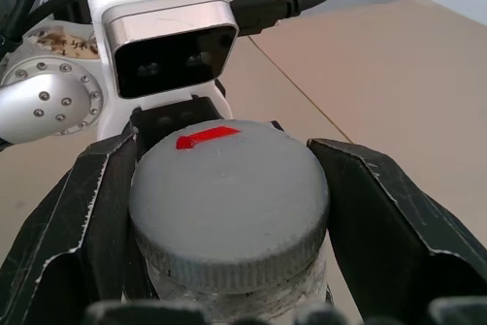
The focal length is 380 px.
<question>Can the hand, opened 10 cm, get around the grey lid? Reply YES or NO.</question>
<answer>YES</answer>
